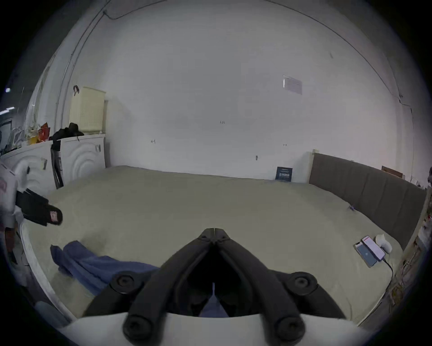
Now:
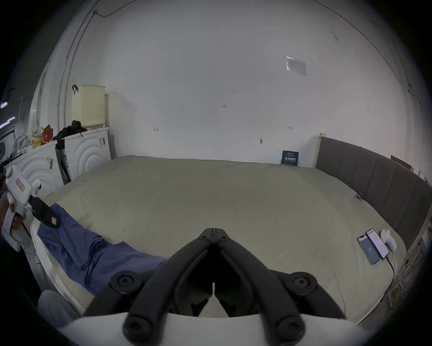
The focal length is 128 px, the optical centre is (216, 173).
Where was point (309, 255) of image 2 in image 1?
[311, 262]
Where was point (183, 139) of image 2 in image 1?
[180, 153]
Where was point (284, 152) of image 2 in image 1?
[278, 168]
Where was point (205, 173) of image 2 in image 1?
[203, 187]
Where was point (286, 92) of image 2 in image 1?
[282, 110]
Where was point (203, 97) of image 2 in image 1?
[202, 112]
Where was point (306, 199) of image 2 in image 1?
[302, 212]
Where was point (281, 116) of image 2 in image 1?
[276, 133]
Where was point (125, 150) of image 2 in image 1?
[120, 159]
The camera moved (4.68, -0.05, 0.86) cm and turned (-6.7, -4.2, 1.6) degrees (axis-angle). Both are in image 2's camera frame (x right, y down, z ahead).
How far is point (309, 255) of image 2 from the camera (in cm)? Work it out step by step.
In image 1: (311, 262)
Lens distortion: too large to triangulate
Depth ≈ 24.2 cm
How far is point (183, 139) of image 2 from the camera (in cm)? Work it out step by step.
In image 1: (180, 153)
Lens distortion: small
Corrected for the turn = (180, 153) rotated by (6.7, 4.2, -1.6) degrees = (188, 139)
Disparity in x = 188 − 183 = 5 px, too small to triangulate
Depth ≈ 111.4 cm
